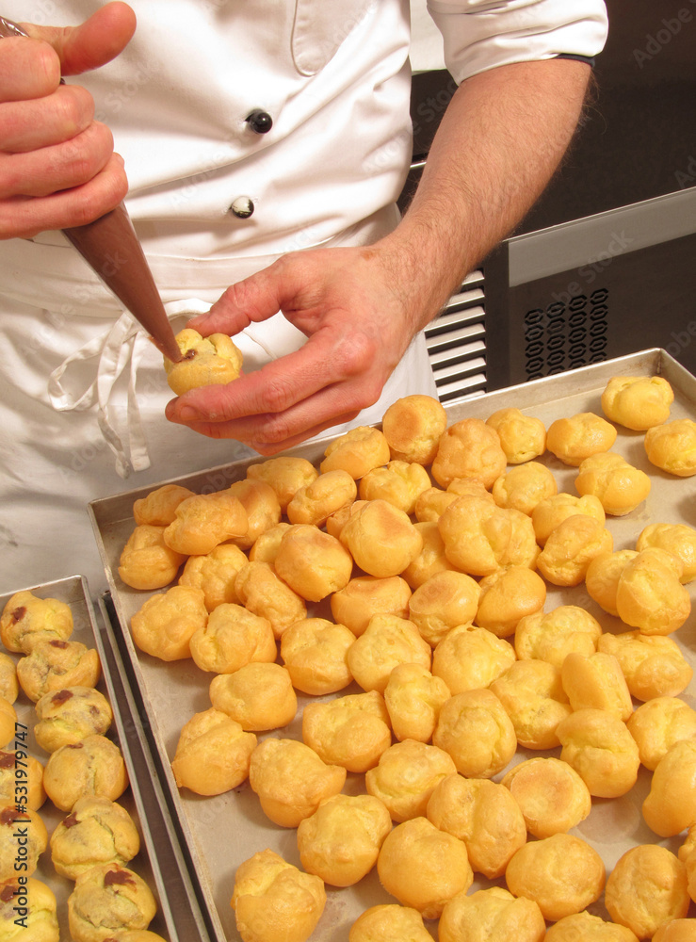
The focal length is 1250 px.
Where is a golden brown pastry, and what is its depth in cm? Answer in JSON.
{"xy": [479, 820], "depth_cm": 57.2}
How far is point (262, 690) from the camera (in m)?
0.625
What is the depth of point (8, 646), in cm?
68.2
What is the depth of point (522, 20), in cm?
77.6
